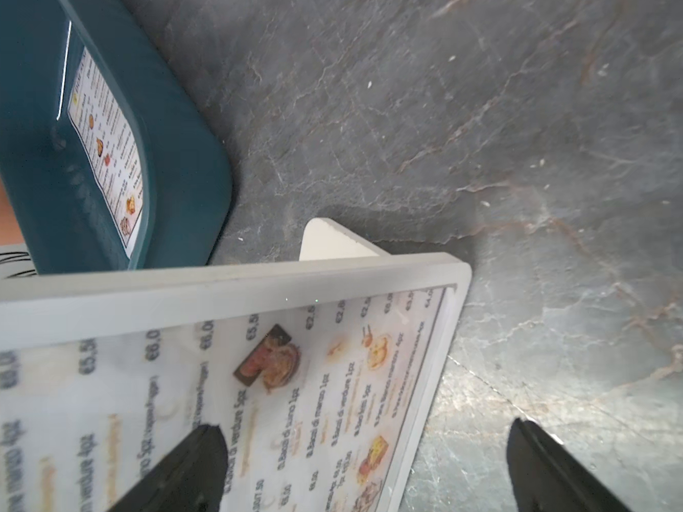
Operator: Horizontally speaking, is the menu near (24, 435) right of the tool tip?
Robot: Nope.
Operator: For the tool to point directly at the menu near (24, 435), does it move up or down in the camera picture?
Robot: Camera frame says up.
